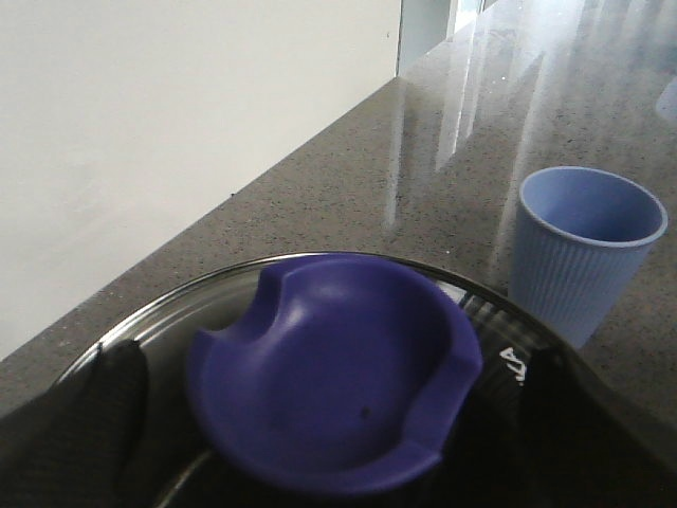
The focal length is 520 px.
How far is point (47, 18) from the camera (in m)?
0.299
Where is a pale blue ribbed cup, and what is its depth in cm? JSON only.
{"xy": [588, 227], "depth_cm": 35.0}
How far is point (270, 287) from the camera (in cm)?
12.6
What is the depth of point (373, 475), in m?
0.089
